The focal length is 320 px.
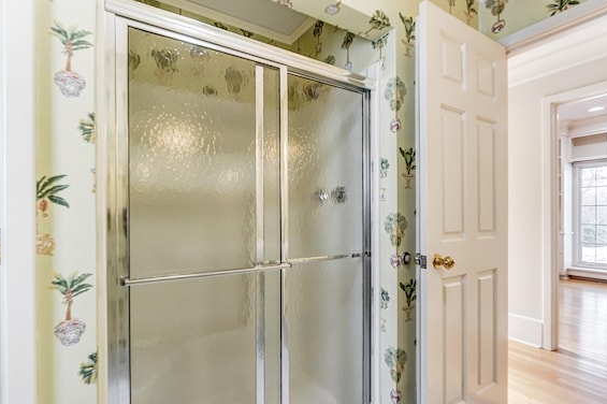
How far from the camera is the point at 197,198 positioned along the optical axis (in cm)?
139

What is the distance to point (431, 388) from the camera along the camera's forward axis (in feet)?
4.55

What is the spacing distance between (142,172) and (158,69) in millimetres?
413

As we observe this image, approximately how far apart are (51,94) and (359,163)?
1282 mm

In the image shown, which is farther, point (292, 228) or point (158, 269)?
point (292, 228)

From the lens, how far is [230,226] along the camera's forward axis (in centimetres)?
145

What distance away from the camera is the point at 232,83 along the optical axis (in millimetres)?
1430

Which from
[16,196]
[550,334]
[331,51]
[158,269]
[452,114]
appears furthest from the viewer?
[550,334]

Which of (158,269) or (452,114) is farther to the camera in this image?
(452,114)

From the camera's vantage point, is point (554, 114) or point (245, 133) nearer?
point (245, 133)

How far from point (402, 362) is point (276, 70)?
1.49 m

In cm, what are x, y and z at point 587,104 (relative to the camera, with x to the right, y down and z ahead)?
(375, -129, 432)

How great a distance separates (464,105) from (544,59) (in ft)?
6.43

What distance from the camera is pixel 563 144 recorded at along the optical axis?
5.39 metres

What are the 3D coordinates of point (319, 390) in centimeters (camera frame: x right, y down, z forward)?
(8, 96, 166)

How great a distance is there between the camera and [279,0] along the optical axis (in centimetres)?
130

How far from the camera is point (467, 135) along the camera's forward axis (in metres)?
1.57

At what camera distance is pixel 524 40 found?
1699mm

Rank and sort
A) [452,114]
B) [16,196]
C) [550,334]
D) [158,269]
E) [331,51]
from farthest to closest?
[550,334] → [331,51] → [452,114] → [158,269] → [16,196]

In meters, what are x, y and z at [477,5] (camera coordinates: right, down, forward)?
(1.01, -1.14, 1.90)

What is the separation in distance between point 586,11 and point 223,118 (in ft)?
5.52

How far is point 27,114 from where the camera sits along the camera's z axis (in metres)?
0.80

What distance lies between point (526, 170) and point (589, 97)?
2.39 ft
